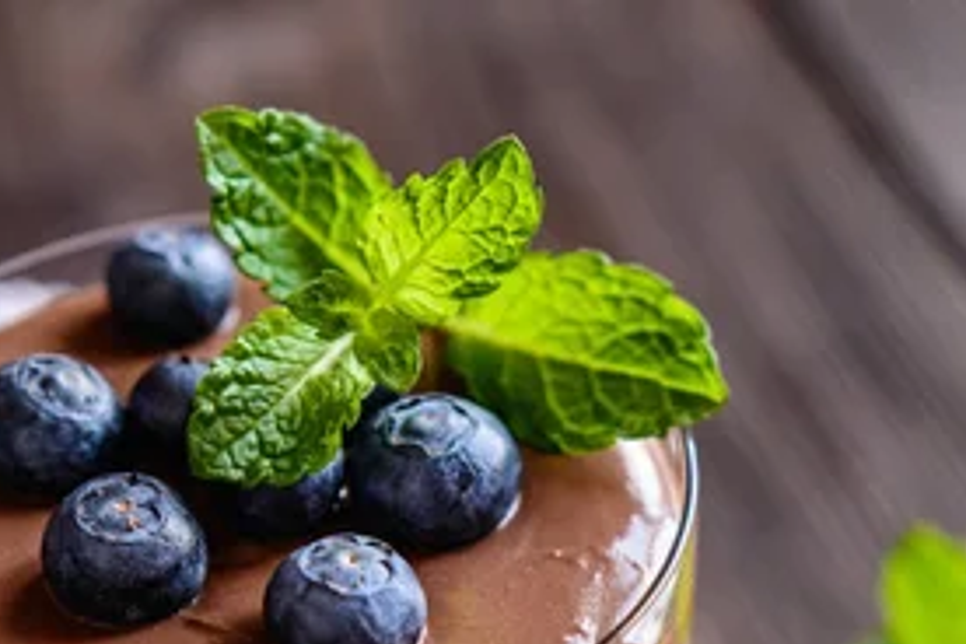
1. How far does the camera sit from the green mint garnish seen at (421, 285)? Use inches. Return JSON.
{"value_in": 12.2}
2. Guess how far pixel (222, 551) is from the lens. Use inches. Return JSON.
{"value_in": 12.2}
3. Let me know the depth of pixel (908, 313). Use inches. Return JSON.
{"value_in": 17.8}
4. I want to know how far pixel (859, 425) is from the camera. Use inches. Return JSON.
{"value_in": 17.2}
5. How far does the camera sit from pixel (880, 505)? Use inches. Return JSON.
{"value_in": 16.9}
